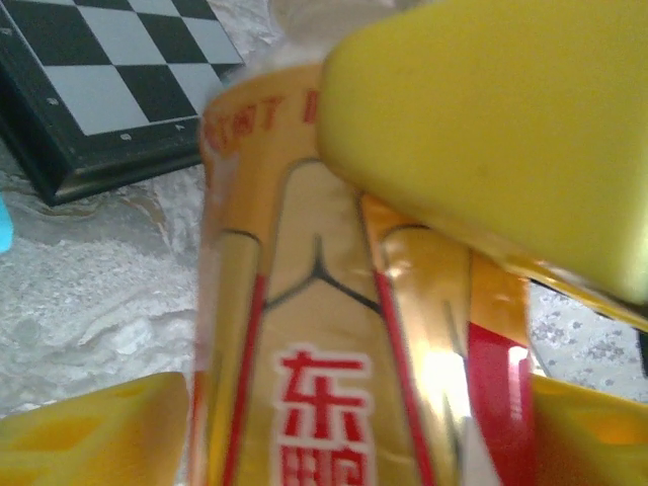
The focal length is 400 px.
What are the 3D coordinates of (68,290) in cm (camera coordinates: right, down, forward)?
(-13.9, 2.5, 21.0)

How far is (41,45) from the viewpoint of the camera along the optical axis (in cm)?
20.6

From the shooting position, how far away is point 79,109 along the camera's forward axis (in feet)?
0.68

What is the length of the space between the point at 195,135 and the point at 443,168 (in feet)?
0.82

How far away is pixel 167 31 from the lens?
277 mm

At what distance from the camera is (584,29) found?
34mm

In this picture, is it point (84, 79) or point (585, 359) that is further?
point (585, 359)

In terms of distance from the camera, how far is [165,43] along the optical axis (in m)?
0.27

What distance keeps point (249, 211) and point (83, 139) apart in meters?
0.20

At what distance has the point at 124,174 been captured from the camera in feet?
0.79

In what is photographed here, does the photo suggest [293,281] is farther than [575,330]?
No

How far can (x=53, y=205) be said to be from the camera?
218 mm

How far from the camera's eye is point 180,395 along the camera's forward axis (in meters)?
0.09

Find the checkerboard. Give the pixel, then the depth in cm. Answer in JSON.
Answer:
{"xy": [111, 71], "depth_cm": 23.2}

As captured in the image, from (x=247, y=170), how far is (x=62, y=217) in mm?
216

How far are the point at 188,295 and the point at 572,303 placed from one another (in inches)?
23.78

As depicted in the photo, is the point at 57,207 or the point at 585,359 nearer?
the point at 57,207

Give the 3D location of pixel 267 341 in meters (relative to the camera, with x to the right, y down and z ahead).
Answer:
(-0.008, 0.013, 0.053)
